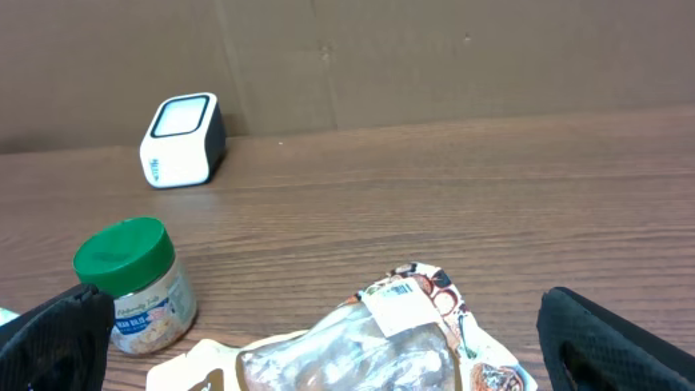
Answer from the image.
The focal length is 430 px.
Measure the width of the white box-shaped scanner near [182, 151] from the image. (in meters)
Around 0.112 meters, I'd say.

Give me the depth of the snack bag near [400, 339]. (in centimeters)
26.2 centimeters or so.

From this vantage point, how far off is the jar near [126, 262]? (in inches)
About 11.6 inches from the camera.

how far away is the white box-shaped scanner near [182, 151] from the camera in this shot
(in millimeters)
Around 549 millimeters.

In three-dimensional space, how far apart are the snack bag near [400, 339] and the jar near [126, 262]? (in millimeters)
About 190 millimeters.

